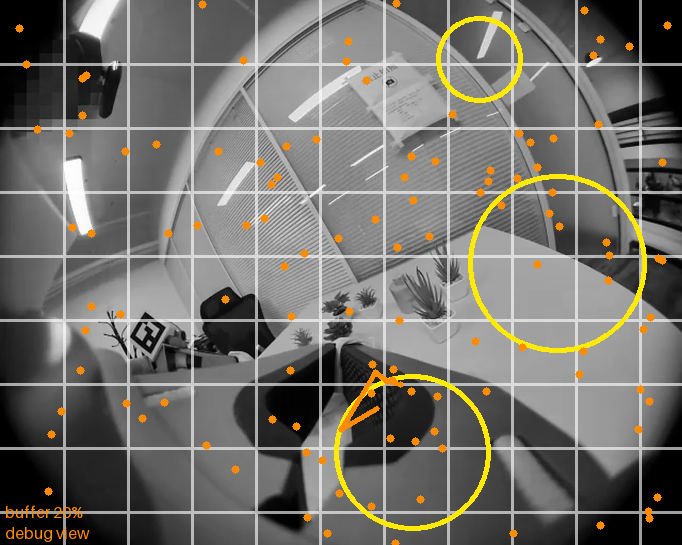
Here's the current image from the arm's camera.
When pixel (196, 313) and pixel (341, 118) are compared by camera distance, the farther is pixel (196, 313).
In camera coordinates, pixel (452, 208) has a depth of 63.7 centimetres.
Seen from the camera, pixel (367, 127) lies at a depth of 63.1 centimetres.
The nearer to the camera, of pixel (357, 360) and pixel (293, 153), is pixel (357, 360).
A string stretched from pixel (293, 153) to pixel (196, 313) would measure 292.7 centimetres.
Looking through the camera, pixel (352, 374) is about 8.9 centimetres away.
